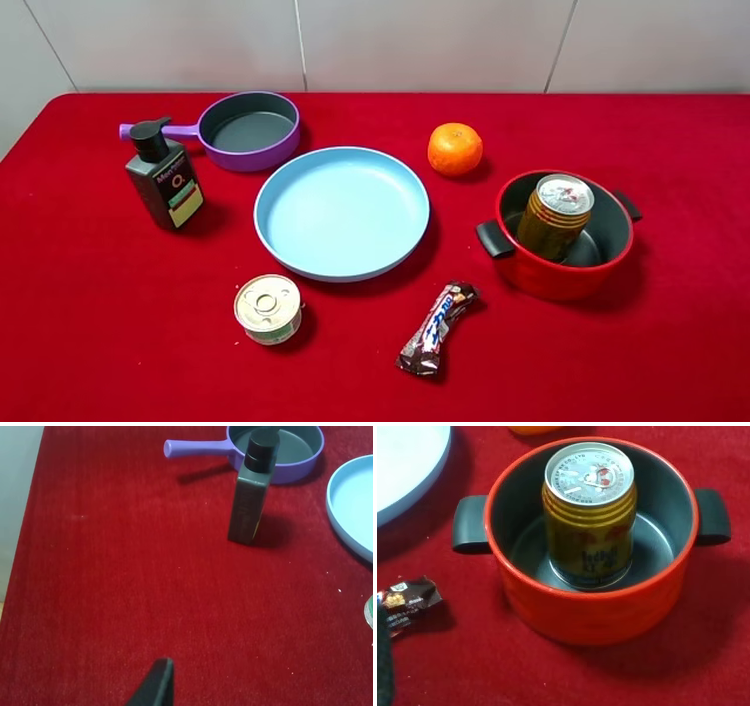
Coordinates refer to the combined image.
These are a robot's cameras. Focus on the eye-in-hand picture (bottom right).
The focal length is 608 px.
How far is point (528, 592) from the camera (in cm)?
38.2
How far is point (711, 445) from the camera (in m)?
0.56
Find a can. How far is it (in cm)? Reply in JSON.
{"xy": [588, 516], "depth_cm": 38.9}
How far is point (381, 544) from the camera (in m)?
0.48
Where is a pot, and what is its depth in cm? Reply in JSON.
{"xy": [594, 607], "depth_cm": 37.2}
